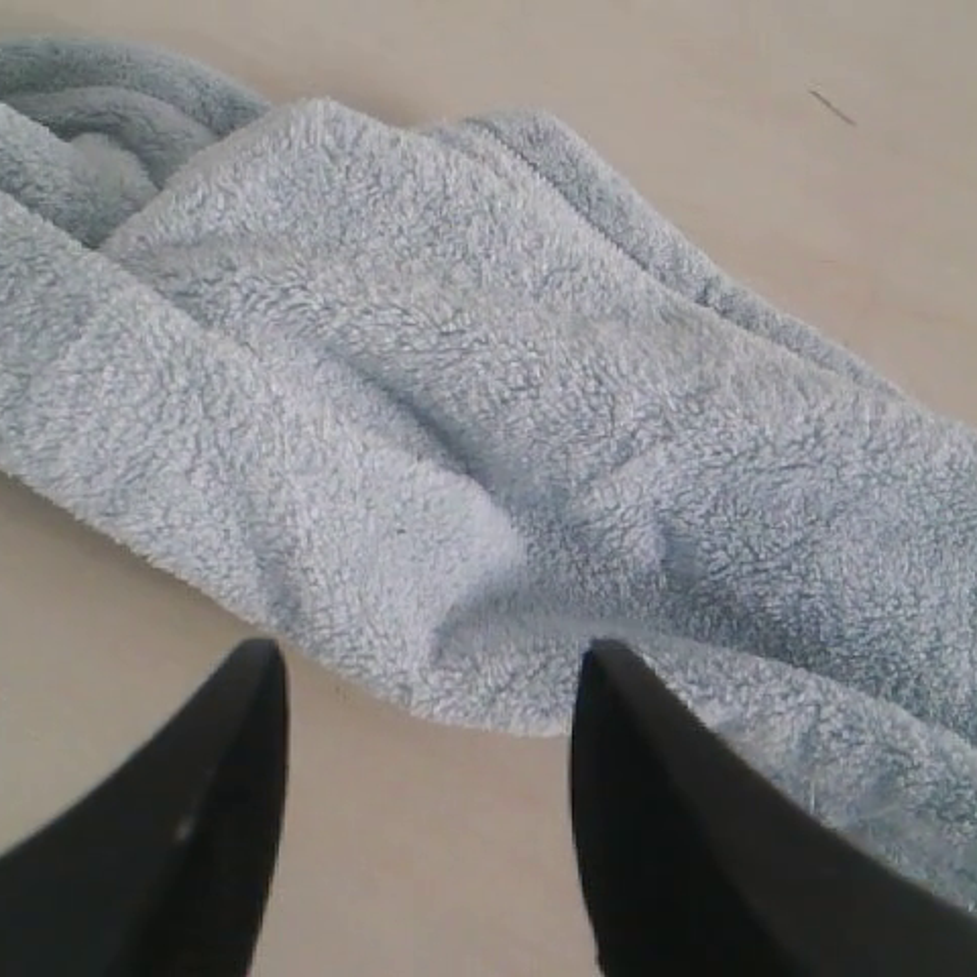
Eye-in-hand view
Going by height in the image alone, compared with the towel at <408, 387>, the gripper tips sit lower.
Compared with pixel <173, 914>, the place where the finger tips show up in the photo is higher.
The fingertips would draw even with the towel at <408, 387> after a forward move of 4.8 inches.
